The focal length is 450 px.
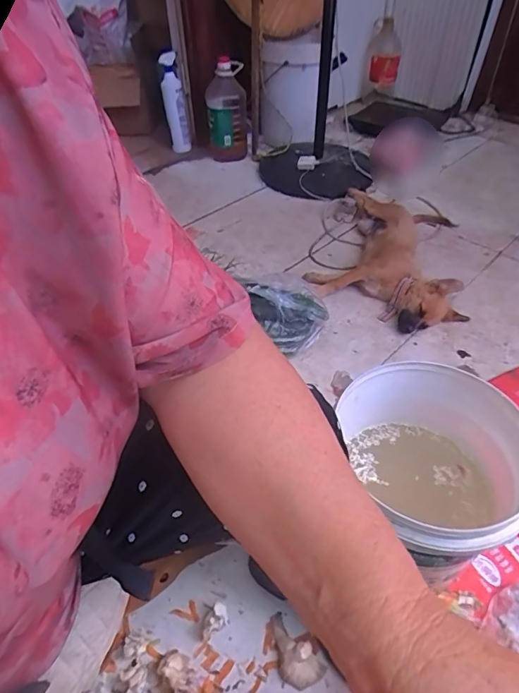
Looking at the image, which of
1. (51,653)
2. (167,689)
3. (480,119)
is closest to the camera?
(51,653)

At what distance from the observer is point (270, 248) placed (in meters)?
1.47

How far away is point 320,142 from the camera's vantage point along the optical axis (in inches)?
69.66

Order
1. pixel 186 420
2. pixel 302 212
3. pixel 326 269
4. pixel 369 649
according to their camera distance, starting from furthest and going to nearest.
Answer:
pixel 302 212 > pixel 326 269 > pixel 186 420 > pixel 369 649

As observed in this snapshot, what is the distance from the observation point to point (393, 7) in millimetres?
2253

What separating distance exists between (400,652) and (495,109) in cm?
269.7

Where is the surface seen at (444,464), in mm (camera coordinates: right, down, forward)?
(288, 184, 701)

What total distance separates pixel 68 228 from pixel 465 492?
65.9 centimetres

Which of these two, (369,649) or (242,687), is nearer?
(369,649)

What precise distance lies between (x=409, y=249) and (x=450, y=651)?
115.5 cm

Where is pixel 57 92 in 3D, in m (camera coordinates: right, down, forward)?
(-0.082, -0.103, 0.183)

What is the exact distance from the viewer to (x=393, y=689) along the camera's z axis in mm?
168

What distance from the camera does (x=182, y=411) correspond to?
27.9 cm

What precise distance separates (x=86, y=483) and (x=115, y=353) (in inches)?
2.89

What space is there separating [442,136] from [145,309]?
7.276 feet

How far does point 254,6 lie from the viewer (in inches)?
63.23

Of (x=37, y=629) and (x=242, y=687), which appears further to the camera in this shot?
(x=242, y=687)

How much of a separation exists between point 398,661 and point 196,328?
191 mm

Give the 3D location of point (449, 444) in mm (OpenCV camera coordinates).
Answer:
(309, 159, 734)

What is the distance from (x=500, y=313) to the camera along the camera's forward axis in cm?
116.7

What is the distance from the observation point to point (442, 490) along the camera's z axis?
676mm

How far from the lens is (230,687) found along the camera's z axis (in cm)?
61.1
